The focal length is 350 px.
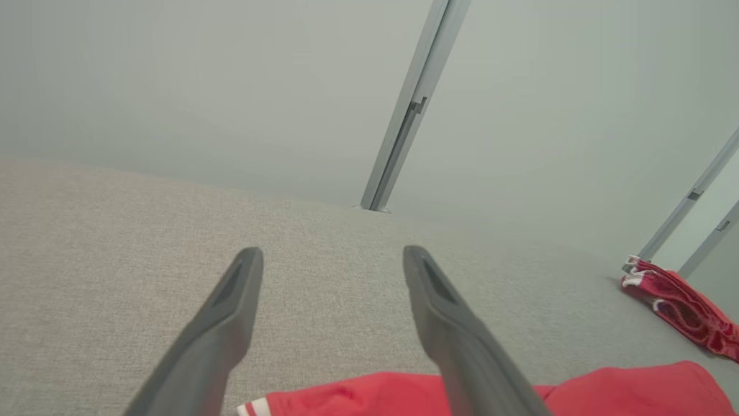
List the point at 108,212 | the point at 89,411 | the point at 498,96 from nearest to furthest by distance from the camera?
the point at 89,411
the point at 108,212
the point at 498,96

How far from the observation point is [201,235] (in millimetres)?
310

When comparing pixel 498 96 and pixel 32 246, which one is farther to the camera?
pixel 498 96

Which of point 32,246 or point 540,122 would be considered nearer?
point 32,246

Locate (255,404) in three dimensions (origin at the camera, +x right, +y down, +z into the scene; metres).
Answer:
(-0.060, 0.104, 0.182)

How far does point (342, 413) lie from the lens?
6.21 inches

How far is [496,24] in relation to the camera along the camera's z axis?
72.3 cm

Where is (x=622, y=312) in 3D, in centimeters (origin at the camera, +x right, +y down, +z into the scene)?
(32.0, 13.2, 47.3)

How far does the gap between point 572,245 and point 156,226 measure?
3.639 feet

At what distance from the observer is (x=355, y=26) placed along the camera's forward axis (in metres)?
0.63

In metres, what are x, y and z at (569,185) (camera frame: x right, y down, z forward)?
(0.519, -0.058, 0.973)

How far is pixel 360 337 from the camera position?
0.27 m

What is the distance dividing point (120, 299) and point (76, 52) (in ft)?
1.70

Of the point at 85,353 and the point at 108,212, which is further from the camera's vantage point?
the point at 108,212

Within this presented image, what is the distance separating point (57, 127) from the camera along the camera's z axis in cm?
55.2

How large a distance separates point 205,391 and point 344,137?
0.69 metres

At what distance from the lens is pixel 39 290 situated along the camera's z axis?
0.673 ft

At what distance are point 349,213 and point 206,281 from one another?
223 millimetres

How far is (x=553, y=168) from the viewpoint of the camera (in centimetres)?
93.4

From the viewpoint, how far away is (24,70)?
1.633 feet

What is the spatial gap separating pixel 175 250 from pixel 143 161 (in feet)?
1.48

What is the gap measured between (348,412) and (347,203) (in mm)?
662

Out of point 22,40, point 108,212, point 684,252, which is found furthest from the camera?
point 684,252
